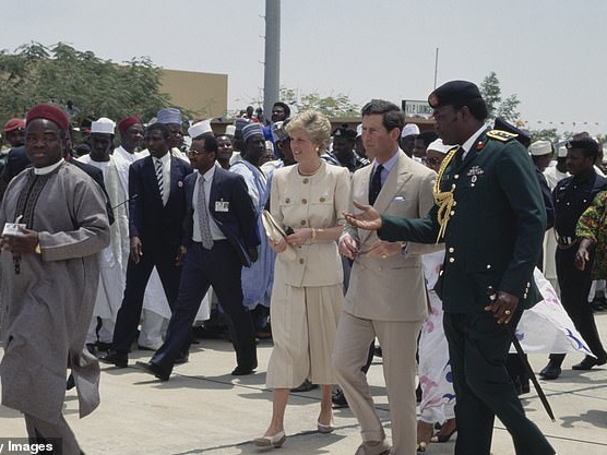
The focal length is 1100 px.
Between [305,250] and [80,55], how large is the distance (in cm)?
2552

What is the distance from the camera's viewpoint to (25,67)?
30556 millimetres

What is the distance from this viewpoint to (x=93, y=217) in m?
5.83

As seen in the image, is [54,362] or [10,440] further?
[10,440]

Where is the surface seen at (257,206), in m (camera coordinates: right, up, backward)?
(-0.46, 0.21, -10.98)

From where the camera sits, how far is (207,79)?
42389 mm

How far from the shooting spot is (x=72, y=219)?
5.86 metres

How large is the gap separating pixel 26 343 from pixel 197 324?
19.2 feet

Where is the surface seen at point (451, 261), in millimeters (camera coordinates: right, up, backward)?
(765, -175, -5699)

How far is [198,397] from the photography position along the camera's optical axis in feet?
27.7

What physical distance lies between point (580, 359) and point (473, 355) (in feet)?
18.2

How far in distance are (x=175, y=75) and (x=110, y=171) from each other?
3139 cm

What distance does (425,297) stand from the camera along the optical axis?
6551mm

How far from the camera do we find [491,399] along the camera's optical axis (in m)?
5.50

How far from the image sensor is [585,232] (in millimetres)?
8495

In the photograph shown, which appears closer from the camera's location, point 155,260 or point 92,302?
point 92,302

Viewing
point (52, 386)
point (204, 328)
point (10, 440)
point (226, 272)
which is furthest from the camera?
point (204, 328)

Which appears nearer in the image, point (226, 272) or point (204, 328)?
point (226, 272)

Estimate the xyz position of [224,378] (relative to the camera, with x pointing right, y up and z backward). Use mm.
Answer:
(-669, -1273, -9301)

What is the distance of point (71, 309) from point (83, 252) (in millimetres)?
312

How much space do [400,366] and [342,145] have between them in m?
3.94

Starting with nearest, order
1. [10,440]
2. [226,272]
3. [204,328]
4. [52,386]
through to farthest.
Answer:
[52,386] → [10,440] → [226,272] → [204,328]

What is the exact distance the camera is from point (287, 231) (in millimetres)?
7367
